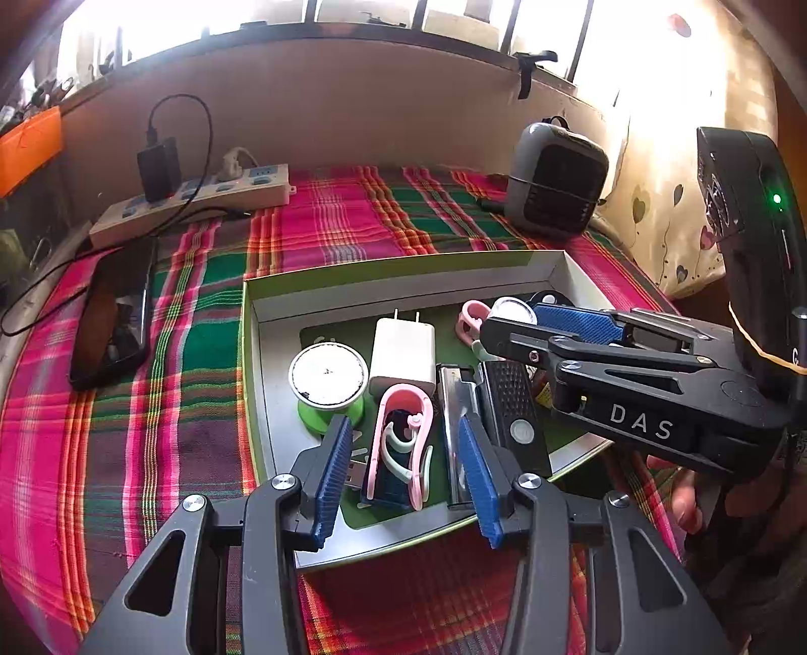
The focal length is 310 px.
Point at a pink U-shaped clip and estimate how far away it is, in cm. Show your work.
Location: (474, 312)
Opposite edges: (462, 340), (479, 301)
Apparent span = √((479 - 462)² + (340 - 301)²) = 43 px
True span ≈ 2.8 cm
Distance = focal length × true span / apparent span = 310 × 2.8 / 43 = 20.2 cm
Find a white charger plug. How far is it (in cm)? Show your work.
Location: (404, 344)
Opposite edges: (372, 353), (435, 353)
Apparent span = 435 - 372 = 63 px
True span ≈ 3.2 cm
Distance = focal length × true span / apparent span = 310 × 3.2 / 63 = 15.7 cm
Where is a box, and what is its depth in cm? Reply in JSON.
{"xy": [292, 310], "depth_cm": 18.2}
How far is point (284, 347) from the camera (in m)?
0.171
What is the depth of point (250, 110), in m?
0.277
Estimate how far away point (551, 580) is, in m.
0.042
